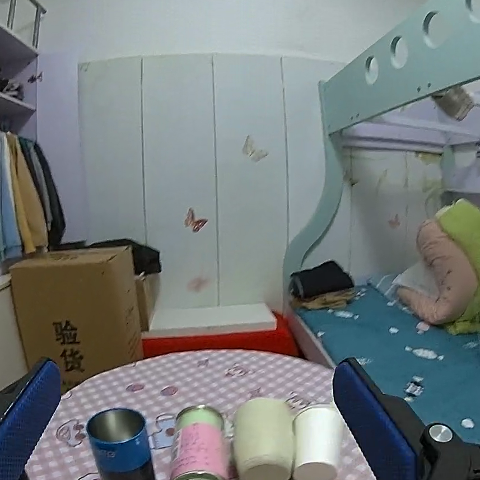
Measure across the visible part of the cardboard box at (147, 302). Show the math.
Physical size ≈ 28.5 cm
Edges: (147, 274), (147, 330)
Apparent size = 330 - 274 = 56 px
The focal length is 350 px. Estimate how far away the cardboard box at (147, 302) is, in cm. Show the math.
Distance = focal length * physical size / apparent size = 350 * 28.5 / 56 = 178.1 cm
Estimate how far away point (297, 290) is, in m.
1.698
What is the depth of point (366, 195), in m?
1.819
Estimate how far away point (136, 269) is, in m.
1.650
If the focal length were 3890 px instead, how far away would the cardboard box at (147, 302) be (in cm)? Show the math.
Distance = focal length * physical size / apparent size = 3890 * 28.5 / 56 = 1979.7 cm
